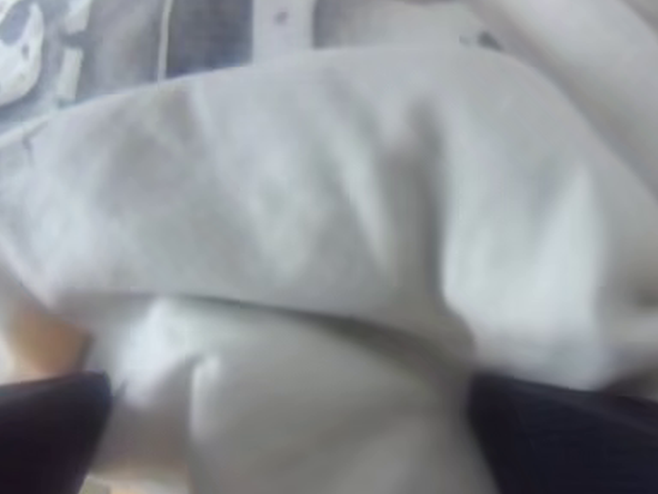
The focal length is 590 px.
Along the viewing direction, how far away is the spot at pixel 269,2? -> It's 9.9 centimetres away.
Please report the distance between the lens and the spot at pixel 143,102. -> 9.6 centimetres, roughly.
Estimate the camera's range to the spot at pixel 324,156. -> The camera is 8.9 centimetres from the spot at pixel 324,156.
Estimate, in the real 3D scene, the distance from the spot at pixel 605,167 to the spot at pixel 240,19. -> Estimated: 6.6 centimetres.
Judge whether the spot at pixel 179,438 lies more than 20 centimetres away from the camera. Write 1 for yes and 0 for no. -> 0
So how far away from us is the spot at pixel 482,307 in this picture? -> Roughly 8.7 centimetres.
Depth reading at the spot at pixel 605,167? -> Roughly 8.2 centimetres from the viewpoint.
How far is it from the spot at pixel 269,2 over to the spot at pixel 179,438? -> Looks like 7.7 centimetres.
